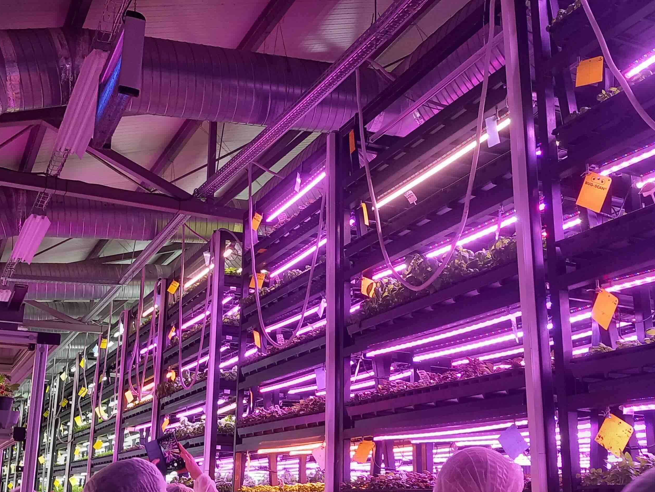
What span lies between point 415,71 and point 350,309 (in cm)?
211

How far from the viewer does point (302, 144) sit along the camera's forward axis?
11.9 meters

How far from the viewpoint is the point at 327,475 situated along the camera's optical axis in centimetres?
644

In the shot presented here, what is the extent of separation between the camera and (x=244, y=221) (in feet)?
31.6

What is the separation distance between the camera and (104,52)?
6.61 meters

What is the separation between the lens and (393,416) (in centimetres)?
582

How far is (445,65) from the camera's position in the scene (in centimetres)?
689

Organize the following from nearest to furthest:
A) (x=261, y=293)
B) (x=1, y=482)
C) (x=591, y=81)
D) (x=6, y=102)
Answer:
(x=591, y=81) < (x=1, y=482) < (x=6, y=102) < (x=261, y=293)

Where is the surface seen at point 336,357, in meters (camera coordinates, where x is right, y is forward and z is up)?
(0.08, 6.71, -0.96)

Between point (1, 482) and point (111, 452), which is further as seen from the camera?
point (111, 452)

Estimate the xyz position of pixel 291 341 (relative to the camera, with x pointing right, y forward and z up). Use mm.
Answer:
(-358, 7787, -953)

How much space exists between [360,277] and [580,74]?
296cm

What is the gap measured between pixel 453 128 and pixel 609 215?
130cm

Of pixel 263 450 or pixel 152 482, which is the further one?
pixel 263 450

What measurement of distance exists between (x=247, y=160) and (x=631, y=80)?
493 cm

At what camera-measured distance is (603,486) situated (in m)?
3.84

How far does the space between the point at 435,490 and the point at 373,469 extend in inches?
169

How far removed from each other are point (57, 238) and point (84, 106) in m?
8.31

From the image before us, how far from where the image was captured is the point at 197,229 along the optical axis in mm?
12858

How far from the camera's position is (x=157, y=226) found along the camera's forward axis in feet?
39.6

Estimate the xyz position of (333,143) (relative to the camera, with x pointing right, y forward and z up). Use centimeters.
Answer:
(6, 740, 97)

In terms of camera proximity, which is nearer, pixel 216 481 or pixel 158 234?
pixel 216 481

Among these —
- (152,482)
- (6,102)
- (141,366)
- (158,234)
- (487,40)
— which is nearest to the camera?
(152,482)
